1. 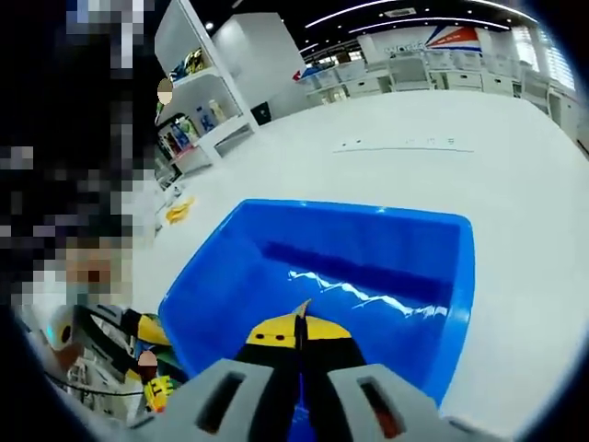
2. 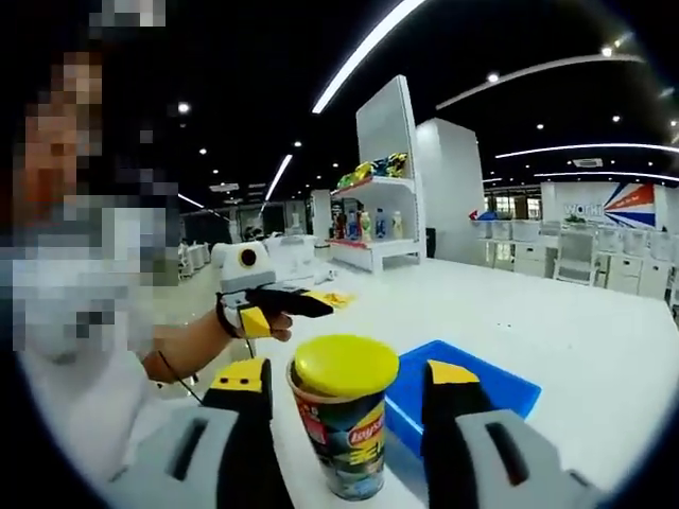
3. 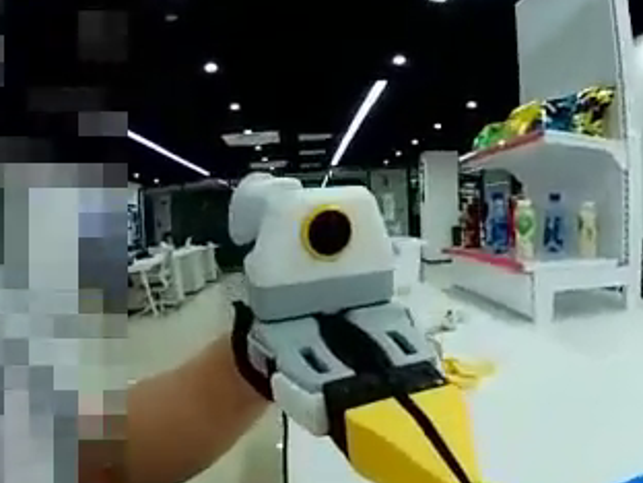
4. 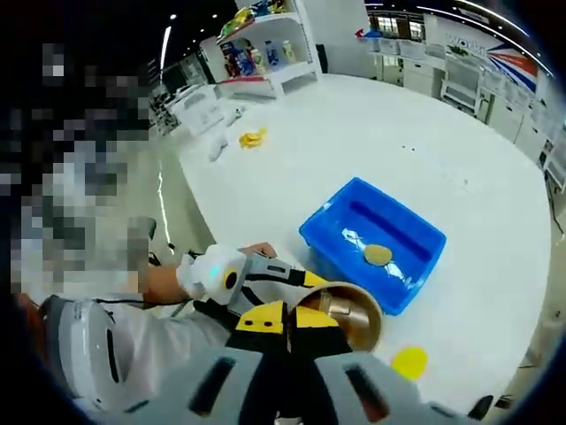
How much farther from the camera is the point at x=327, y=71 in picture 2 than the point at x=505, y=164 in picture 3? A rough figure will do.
51 centimeters.

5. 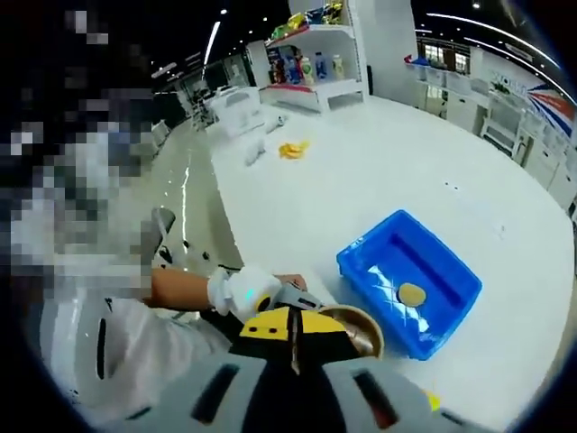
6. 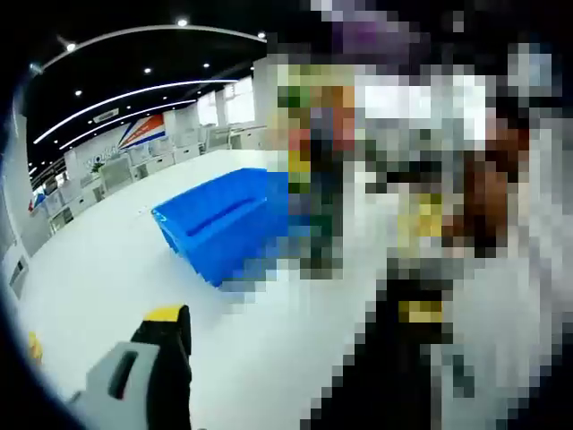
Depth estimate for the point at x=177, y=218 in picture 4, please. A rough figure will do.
186 centimeters.

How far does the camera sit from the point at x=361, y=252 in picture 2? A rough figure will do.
131 centimeters.

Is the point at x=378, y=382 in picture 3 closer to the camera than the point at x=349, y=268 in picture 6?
Yes.

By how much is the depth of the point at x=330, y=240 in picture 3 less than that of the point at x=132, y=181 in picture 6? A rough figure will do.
139 centimeters.

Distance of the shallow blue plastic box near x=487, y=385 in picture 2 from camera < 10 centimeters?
No.

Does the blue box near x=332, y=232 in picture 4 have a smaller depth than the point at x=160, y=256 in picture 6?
No.

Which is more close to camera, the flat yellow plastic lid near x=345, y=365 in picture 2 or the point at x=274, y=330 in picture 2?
The flat yellow plastic lid near x=345, y=365 in picture 2.

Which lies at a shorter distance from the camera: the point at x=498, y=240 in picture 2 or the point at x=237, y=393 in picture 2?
The point at x=237, y=393 in picture 2.

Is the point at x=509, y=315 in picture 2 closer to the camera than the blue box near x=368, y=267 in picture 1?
No.

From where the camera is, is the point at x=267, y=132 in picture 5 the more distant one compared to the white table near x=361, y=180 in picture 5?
Yes.

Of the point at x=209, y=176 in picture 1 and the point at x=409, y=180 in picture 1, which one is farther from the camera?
The point at x=209, y=176 in picture 1.

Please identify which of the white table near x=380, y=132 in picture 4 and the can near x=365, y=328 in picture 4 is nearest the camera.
The can.

